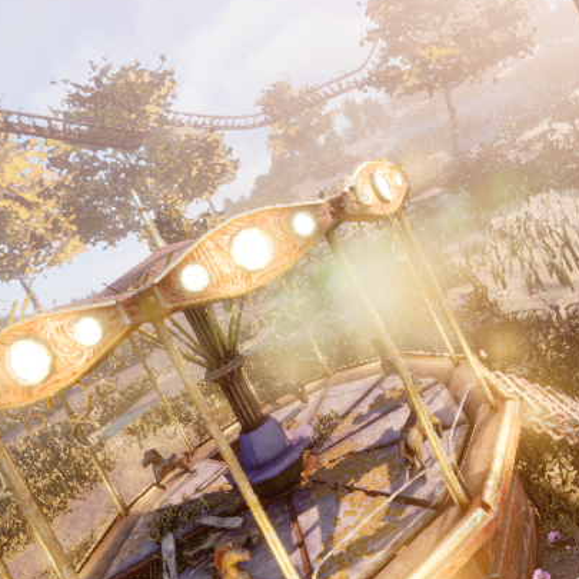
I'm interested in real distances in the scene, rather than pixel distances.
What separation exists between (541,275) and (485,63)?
24.0 meters

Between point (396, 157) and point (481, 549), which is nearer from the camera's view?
point (481, 549)

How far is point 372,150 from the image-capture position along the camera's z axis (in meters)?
56.8

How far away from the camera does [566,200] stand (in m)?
20.5

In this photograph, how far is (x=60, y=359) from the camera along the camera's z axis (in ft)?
12.6

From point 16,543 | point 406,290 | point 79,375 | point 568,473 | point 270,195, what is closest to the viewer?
point 79,375

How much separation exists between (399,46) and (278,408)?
31.7m

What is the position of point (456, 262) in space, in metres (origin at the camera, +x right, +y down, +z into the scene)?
(7.24, -1.22, 19.60)

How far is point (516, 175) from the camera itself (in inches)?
998

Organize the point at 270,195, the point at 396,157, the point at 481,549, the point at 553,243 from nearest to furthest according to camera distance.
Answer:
the point at 481,549, the point at 553,243, the point at 396,157, the point at 270,195

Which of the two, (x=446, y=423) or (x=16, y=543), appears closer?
(x=446, y=423)

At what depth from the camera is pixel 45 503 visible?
515 inches

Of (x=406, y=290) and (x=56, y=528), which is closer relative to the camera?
(x=56, y=528)

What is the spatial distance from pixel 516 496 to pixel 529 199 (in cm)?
1932

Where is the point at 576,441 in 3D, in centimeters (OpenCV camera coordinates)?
(413, 216, 662)

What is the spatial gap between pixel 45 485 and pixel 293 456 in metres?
11.1

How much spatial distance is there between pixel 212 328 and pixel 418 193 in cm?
2975

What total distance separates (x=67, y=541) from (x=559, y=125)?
120 ft

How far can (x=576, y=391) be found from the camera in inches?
323

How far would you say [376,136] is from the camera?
209 feet

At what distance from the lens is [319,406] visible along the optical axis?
10150 mm

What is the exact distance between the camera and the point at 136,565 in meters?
7.72

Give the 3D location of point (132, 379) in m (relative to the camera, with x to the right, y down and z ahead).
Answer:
(-9.03, 5.09, 26.82)
